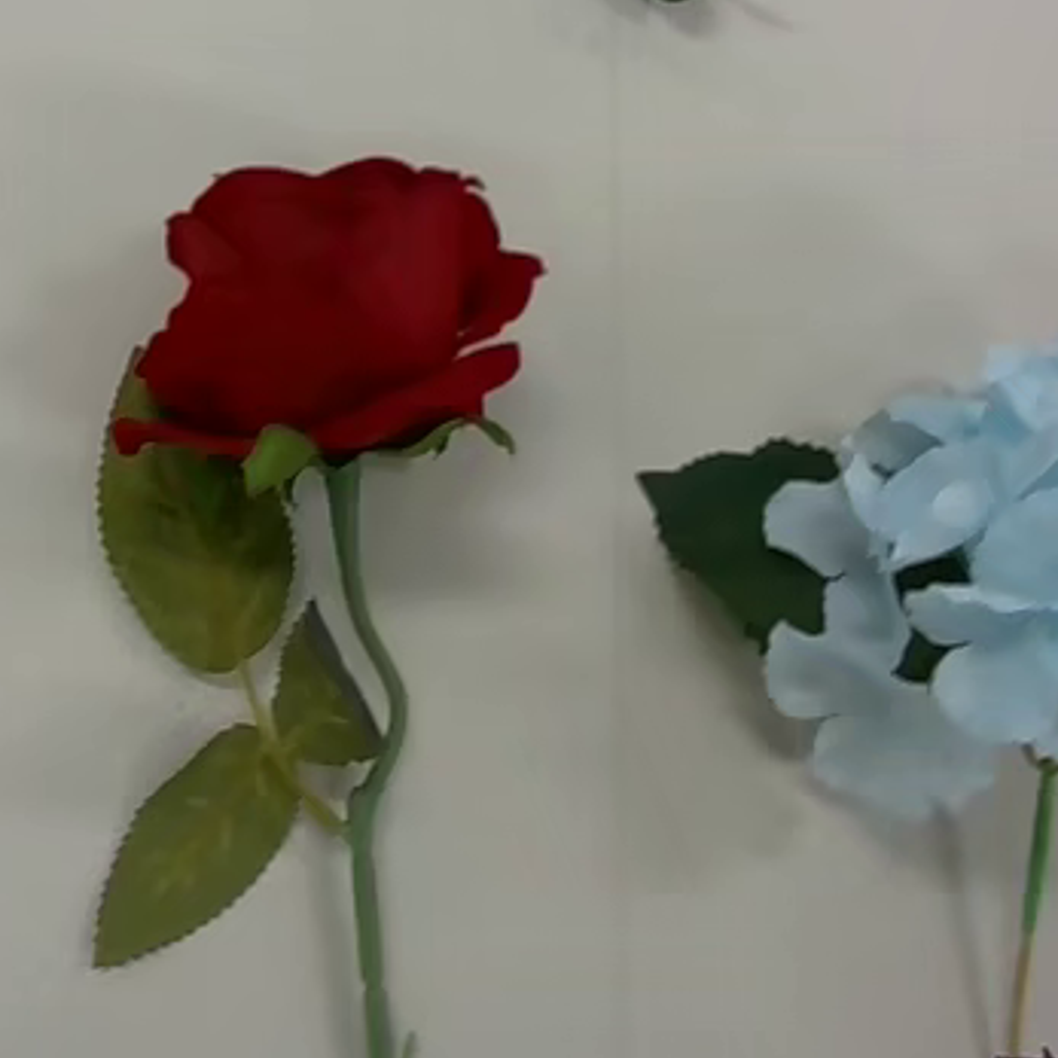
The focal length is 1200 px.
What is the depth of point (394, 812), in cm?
28.5
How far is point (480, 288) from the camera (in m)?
0.257
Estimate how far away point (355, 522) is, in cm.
29.2
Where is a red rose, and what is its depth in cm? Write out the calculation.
Location: (373, 303)
Opposite edges: (181, 304), (520, 313)
Size in pixels = sqrt((520 - 181)^2 + (313 - 304)^2) = 339 px
True size: about 7.1 cm
Distance = focal length * true size / size in pixels = 1200 * 7.1 / 339 = 25.1 cm
